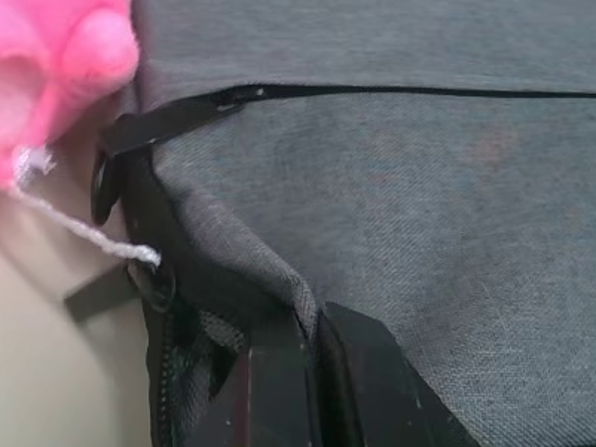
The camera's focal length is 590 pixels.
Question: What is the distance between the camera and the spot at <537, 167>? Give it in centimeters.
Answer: 14.2

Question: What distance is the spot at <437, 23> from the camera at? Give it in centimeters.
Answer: 18.0

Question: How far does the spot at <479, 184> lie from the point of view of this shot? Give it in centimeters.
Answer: 13.2

